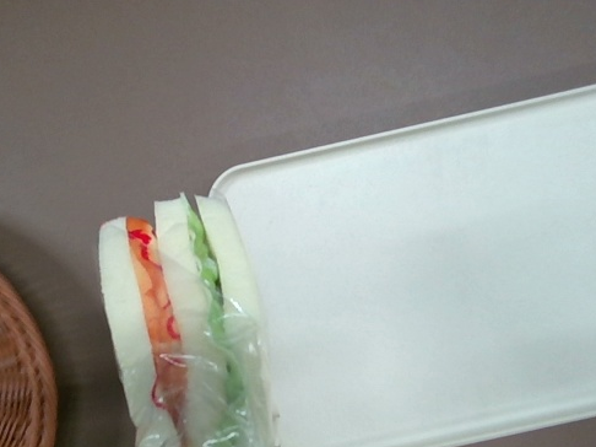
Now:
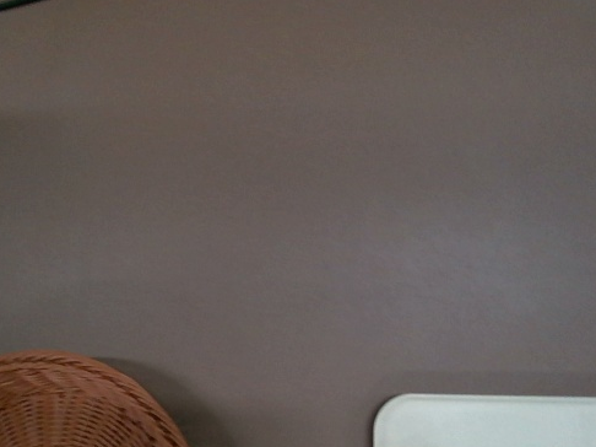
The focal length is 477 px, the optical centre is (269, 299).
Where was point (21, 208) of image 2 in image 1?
out of view
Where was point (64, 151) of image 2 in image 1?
out of view
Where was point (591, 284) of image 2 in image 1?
out of view
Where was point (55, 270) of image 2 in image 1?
out of view
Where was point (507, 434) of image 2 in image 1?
[350, 188]
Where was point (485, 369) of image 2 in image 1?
[314, 123]
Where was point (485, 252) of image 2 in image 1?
out of view
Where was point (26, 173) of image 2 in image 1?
out of view
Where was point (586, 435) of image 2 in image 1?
[433, 168]
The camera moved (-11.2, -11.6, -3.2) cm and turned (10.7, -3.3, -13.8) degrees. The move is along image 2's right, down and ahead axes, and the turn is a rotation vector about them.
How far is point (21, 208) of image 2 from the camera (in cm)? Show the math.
Match in image 1: out of view, so can't triangulate
Depth by eye: about 46.8 cm
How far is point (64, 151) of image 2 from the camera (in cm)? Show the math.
Match in image 1: out of view, so can't triangulate
Depth by eye: about 47.0 cm
